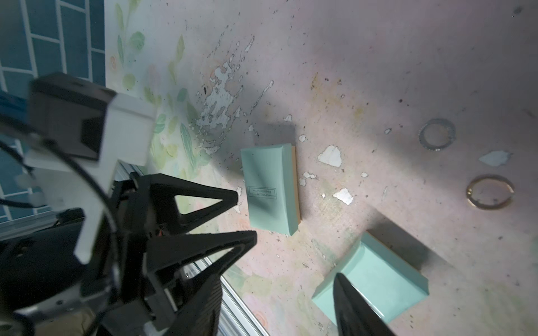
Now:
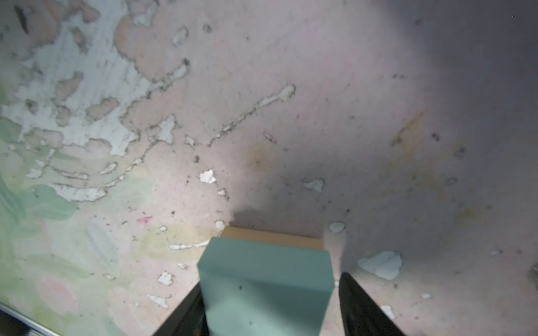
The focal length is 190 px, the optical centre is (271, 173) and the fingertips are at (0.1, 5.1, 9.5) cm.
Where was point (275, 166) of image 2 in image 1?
[272, 114]
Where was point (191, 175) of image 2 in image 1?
[245, 129]
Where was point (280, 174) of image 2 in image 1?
[274, 117]
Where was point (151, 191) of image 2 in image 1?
[233, 141]
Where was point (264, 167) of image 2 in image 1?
[268, 116]
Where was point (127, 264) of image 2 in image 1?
[225, 184]
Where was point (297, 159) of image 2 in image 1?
[279, 108]
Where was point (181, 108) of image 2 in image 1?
[241, 102]
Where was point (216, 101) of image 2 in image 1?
[251, 95]
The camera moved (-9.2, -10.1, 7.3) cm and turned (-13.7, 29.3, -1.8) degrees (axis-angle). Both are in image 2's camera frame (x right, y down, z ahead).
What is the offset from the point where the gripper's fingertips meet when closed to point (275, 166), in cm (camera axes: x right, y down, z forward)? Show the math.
Match in image 1: (272, 114)
Lens distortion: small
Without the rotation = (272, 114) rotated by (13.7, -29.3, 1.8) degrees = (162, 42)
Disparity in y = 42 - 166 = -124 px
Pixels from centre = 42 - 173 = -131 px
Depth = (focal length * move down - pixels from centre * move ahead) / disparity = (190 * (-10.1) - (-131) * 7.3) / (-124) = (-1919 - (-956.3)) / (-124) = -962.7 / (-124) = 7.8 cm
Right of the camera = (x - centre x) * depth / focal length = (275 - 271) * 7.8 / 190 = 0.2 cm
Down from the camera = (y - centre y) * depth / focal length = (166 - 173) * 7.8 / 190 = -0.3 cm
Offset = (right, down, depth) - fingertips = (0.2, -0.3, 7.8) - (0.1, 5.1, 9.5) = (0.1, -5.4, -1.7) cm
Between the fingers? no
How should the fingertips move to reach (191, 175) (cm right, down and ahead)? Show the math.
Match in image 1: (245, 129)
Lens distortion: small
Without the rotation = (245, 129) rotated by (13.7, -29.3, 1.8) degrees = (120, 54)
Disparity in y = 54 - 175 = -121 px
Pixels from centre = 54 - 173 = -119 px
Depth = (focal length * move down - pixels from centre * move ahead) / disparity = (190 * (-10.1) - (-119) * 7.3) / (-121) = (-1919 - (-868.7)) / (-121) = -1050.3 / (-121) = 8.7 cm
Right of the camera = (x - centre x) * depth / focal length = (191 - 271) * 8.7 / 190 = -3.7 cm
Down from the camera = (y - centre y) * depth / focal length = (175 - 173) * 8.7 / 190 = 0.1 cm
Offset = (right, down, depth) - fingertips = (-3.7, 0.1, 8.7) - (0.1, 5.1, 9.5) = (-3.8, -5.0, -0.8) cm
Between the fingers? no
